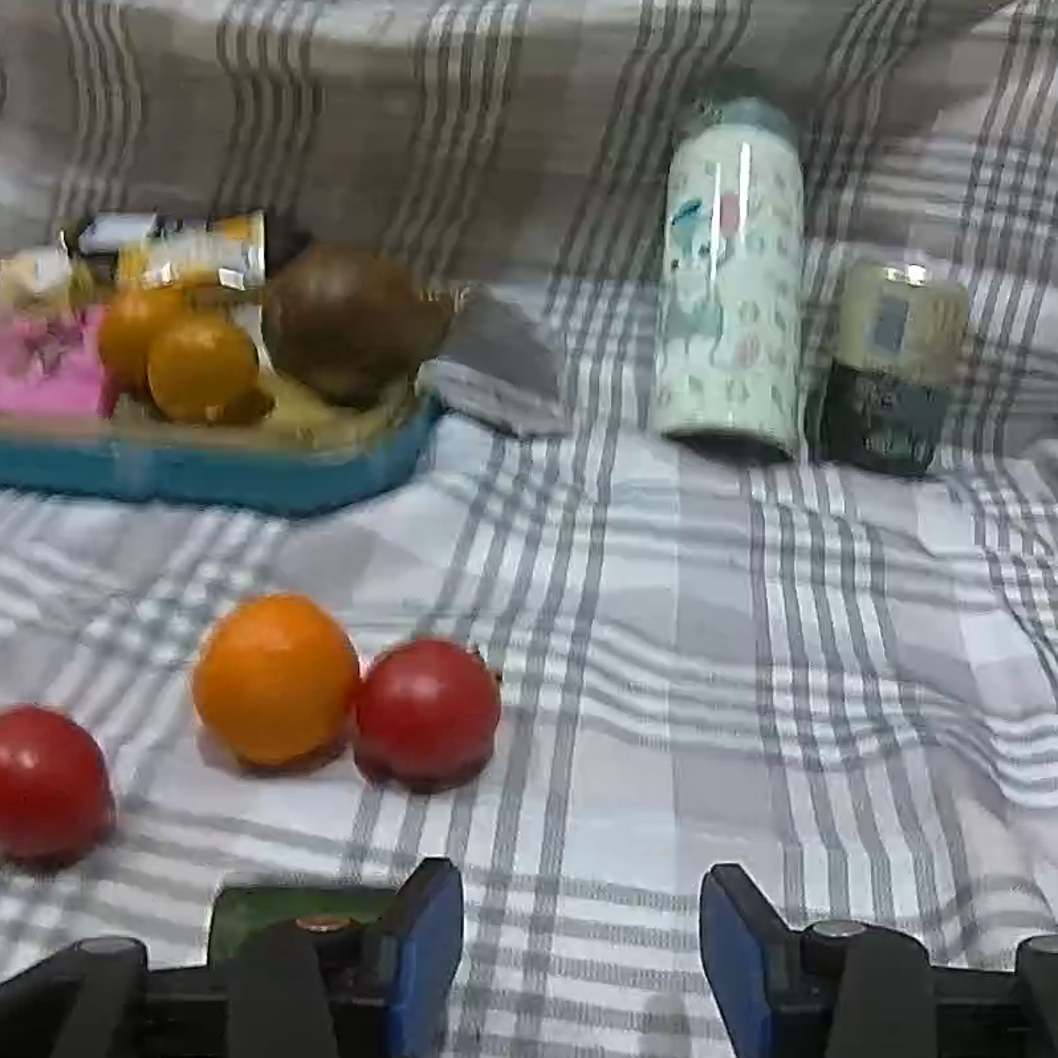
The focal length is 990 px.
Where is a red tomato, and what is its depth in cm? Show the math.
Position in the image: (428, 695)
Opposite edges: (408, 782), (445, 641)
Size in pixels = sqrt((445 - 408)^2 + (782 - 641)^2) = 146 px
Actual size ≈ 3.4 cm
Distance = focal length * actual size / size in pixels = 990 * 3.4 / 146 = 23.1 cm
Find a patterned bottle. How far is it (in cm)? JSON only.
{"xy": [731, 288], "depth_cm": 39.8}
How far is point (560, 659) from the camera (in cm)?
28.1
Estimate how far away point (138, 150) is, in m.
0.457
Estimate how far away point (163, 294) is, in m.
0.320
